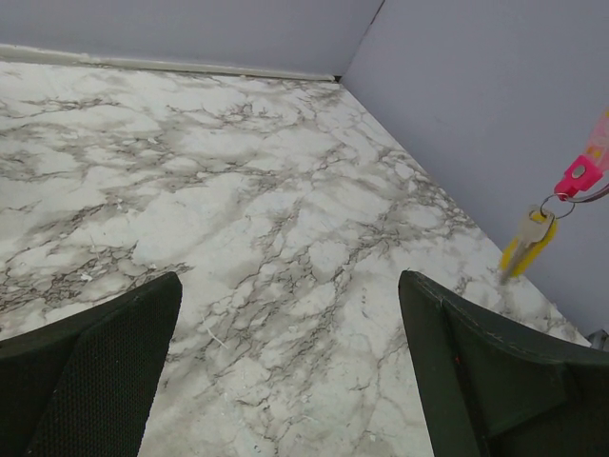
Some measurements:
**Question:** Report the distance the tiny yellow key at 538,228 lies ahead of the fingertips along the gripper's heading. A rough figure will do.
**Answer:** 6 cm

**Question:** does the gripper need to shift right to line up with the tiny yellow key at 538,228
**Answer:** yes

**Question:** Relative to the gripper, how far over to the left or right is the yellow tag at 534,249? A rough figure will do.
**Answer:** 14 cm to the right

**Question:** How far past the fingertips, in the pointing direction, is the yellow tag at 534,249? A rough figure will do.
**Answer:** 5 cm

